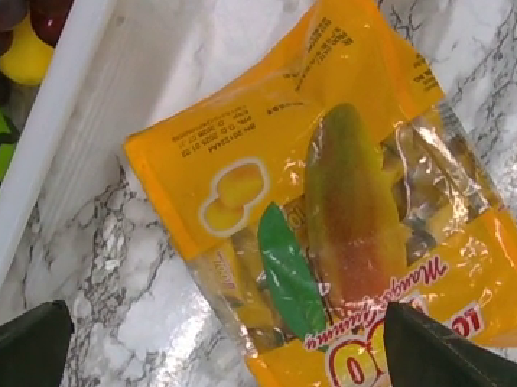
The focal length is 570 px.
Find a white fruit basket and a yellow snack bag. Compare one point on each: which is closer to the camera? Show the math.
White fruit basket: pixel (39, 136), depth ~ 20.0 cm
Yellow snack bag: pixel (322, 194), depth ~ 22.6 cm
Depths: 20.0 < 22.6
Closer: white fruit basket
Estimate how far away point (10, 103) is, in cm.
29.2
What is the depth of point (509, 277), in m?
0.236
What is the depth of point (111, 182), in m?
0.307
